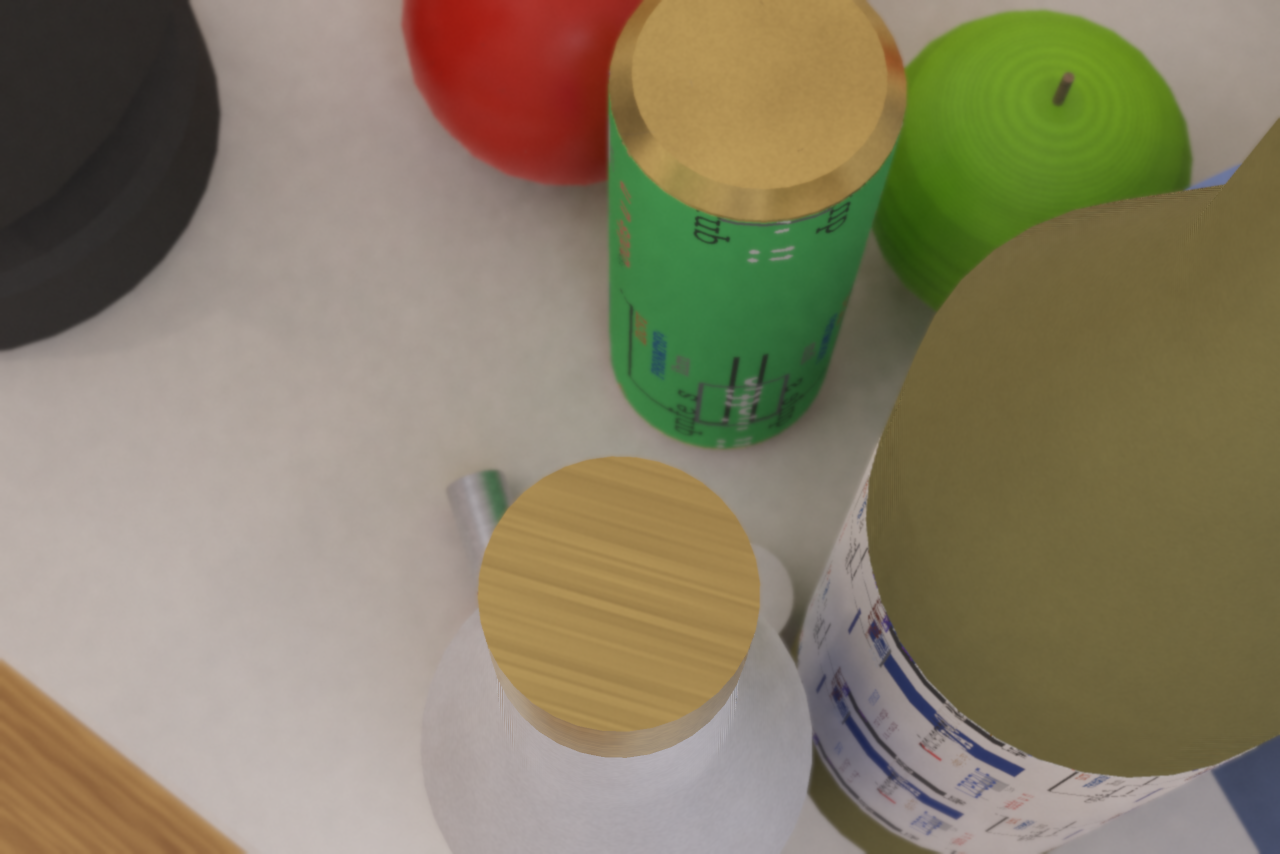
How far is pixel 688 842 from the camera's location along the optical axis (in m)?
0.257

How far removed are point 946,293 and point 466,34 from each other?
0.121 metres

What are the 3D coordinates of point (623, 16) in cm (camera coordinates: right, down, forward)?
(-0.4, -9.0, 40.9)

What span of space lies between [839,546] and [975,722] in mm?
56

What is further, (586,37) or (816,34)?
(586,37)

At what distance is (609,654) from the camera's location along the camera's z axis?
196 millimetres

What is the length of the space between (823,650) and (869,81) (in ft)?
0.338

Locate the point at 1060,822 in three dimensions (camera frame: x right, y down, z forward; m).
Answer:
(0.072, 0.068, 0.322)

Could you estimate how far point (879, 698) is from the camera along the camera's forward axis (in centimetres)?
31.0

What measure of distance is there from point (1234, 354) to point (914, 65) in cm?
24.2

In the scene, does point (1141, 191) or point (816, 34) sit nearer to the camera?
point (816, 34)

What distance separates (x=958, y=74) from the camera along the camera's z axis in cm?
41.0

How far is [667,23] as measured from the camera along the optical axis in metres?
0.332

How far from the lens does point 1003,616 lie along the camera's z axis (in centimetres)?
23.9

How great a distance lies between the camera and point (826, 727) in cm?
36.4

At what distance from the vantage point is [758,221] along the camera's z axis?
0.325m
